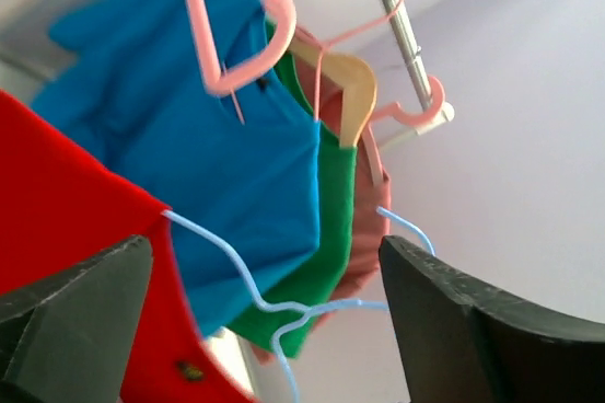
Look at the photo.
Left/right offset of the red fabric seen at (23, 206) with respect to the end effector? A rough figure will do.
0.14 m to the left

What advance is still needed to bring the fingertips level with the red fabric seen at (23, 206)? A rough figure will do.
0.07 m

